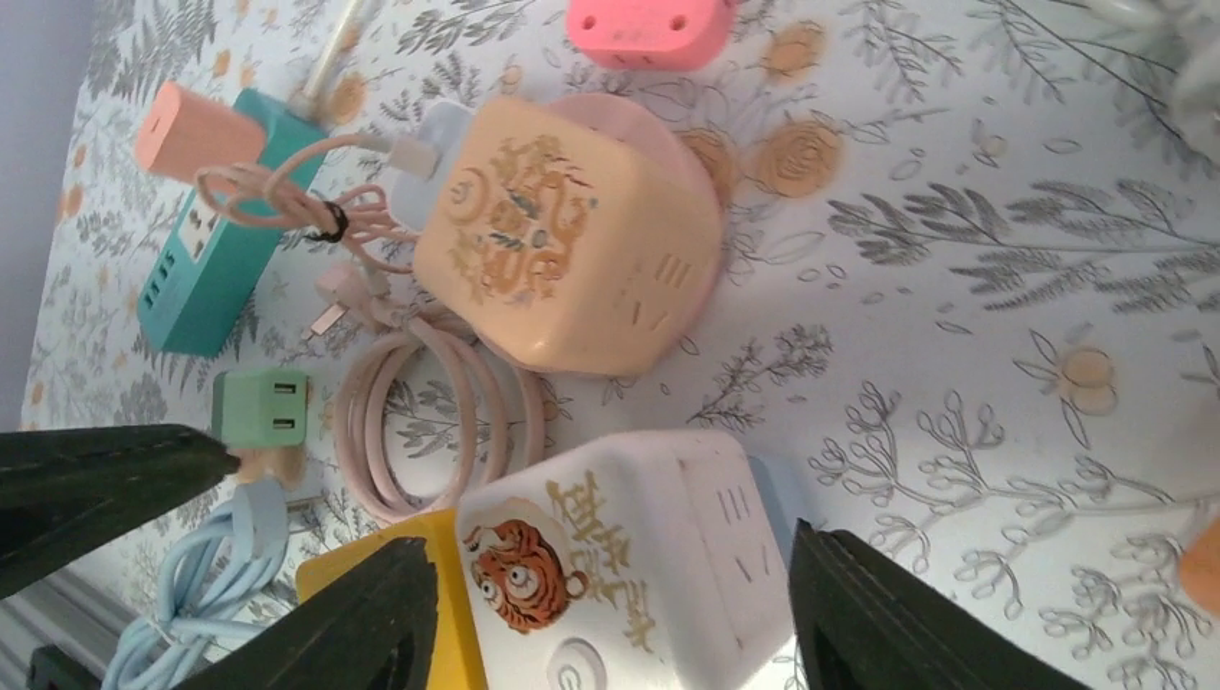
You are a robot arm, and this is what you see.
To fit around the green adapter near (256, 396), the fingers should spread 4.8 cm.
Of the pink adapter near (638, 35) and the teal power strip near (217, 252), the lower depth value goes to the pink adapter.
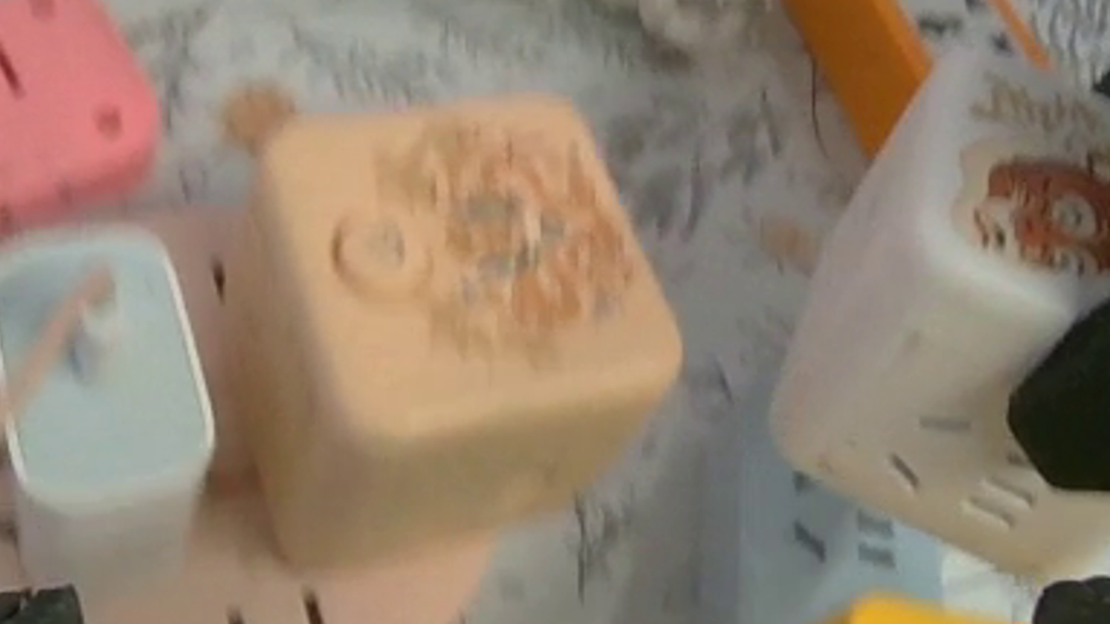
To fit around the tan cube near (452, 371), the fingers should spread 6.8 cm.
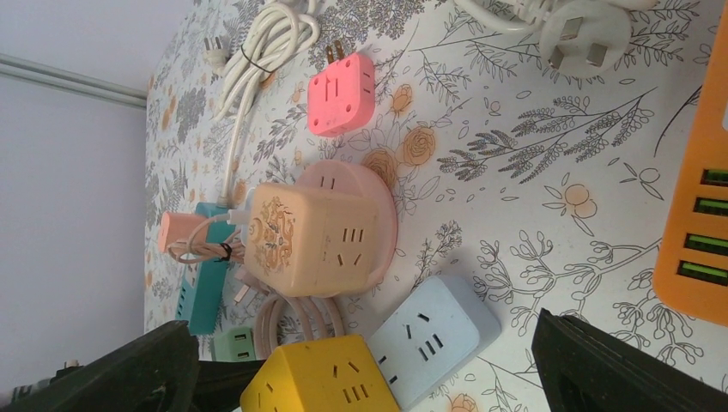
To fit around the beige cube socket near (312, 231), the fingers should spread 7.6 cm.
